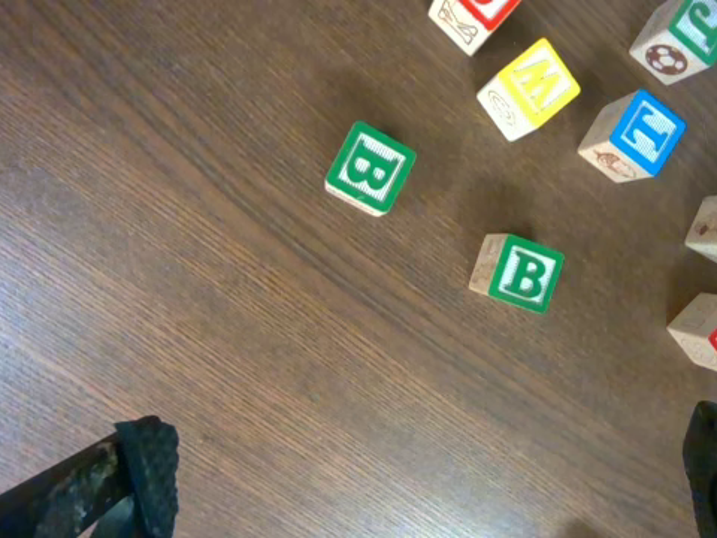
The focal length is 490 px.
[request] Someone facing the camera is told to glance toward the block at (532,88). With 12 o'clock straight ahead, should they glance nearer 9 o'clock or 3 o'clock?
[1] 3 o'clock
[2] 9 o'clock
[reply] 2
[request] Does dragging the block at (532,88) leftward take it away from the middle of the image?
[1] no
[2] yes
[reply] 1
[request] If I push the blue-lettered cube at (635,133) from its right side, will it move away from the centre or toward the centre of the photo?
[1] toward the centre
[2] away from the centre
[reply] 1
